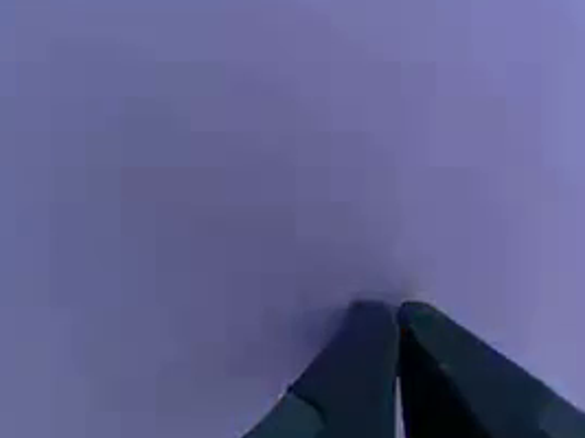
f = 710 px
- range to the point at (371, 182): 10.3 cm.
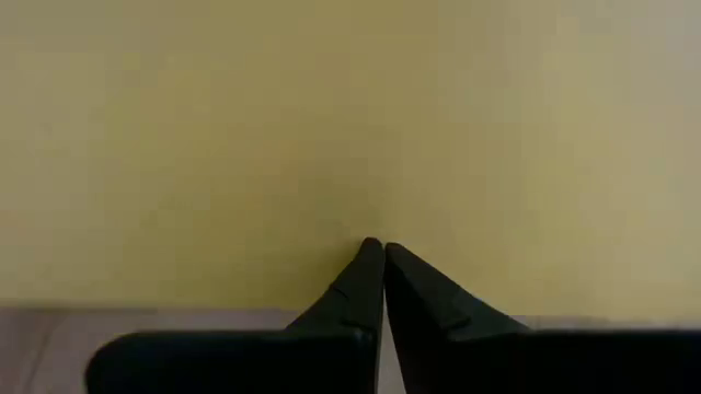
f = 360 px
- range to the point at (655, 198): 11.5 cm.
